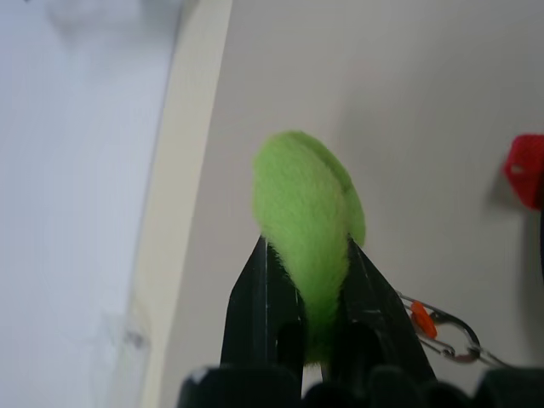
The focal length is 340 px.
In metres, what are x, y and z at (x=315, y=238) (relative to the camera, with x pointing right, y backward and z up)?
(0.008, -0.064, -0.007)

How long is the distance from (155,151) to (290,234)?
21.30 inches

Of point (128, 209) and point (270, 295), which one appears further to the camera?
point (128, 209)

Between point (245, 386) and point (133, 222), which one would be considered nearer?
point (245, 386)

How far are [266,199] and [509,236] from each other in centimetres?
9.7

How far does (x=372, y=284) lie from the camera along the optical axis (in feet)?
0.21

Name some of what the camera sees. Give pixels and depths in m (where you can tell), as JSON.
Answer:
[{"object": "fuzzy green tag", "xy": [306, 191], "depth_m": 0.068}, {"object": "metal clasp", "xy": [444, 337]}]

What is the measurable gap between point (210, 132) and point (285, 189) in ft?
1.01

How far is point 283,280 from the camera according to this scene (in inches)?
2.47

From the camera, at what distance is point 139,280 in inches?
20.36

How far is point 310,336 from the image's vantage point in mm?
61

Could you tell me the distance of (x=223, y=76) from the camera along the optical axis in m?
0.35

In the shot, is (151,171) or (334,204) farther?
(151,171)

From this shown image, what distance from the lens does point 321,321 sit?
0.06m

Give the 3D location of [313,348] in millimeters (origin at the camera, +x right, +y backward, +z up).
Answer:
(8, -62, -27)

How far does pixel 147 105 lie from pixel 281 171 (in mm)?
561

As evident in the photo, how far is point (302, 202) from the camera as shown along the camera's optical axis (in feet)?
0.22

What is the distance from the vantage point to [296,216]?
0.07m
